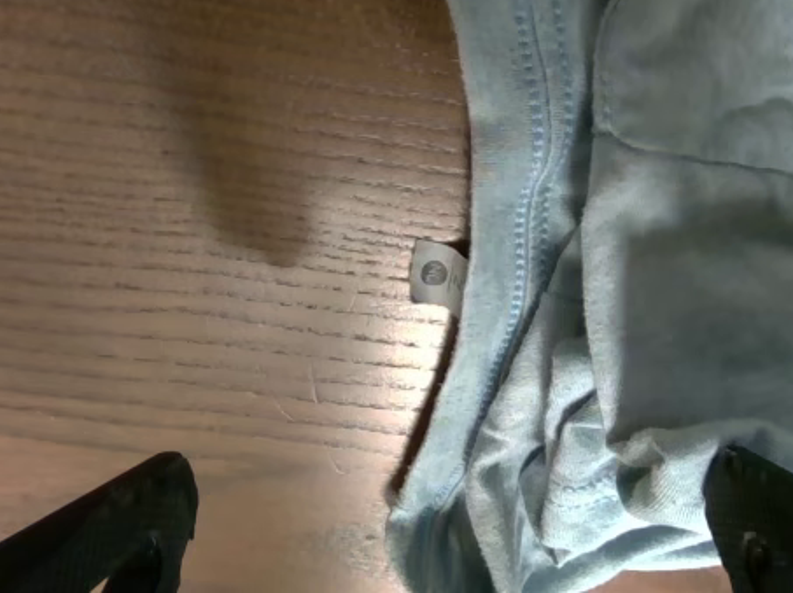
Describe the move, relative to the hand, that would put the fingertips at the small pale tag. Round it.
left by 0.00 metres, then up by 0.01 metres, then forward by 0.05 metres
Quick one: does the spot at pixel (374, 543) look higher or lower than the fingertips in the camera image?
lower
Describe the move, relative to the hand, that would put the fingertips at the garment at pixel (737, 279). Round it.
right by 0.06 metres, then up by 0.02 metres, then forward by 0.04 metres
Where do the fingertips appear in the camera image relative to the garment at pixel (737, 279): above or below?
below
